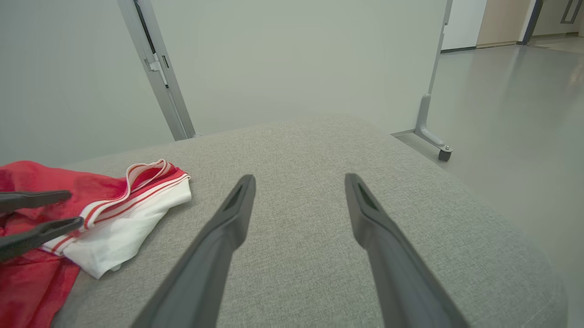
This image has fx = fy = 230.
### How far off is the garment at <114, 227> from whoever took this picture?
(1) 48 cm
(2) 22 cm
2

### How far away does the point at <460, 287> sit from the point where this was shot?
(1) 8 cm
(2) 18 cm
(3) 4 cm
2

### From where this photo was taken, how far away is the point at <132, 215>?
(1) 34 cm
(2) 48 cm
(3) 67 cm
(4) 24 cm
4

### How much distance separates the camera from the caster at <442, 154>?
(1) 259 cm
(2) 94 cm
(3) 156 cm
2

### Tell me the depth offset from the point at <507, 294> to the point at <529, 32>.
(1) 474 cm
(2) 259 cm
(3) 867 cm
2

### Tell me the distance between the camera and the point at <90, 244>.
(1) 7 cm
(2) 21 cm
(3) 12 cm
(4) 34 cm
2

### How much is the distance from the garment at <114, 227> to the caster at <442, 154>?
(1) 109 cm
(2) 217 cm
1

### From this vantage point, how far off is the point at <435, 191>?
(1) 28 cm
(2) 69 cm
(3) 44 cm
1

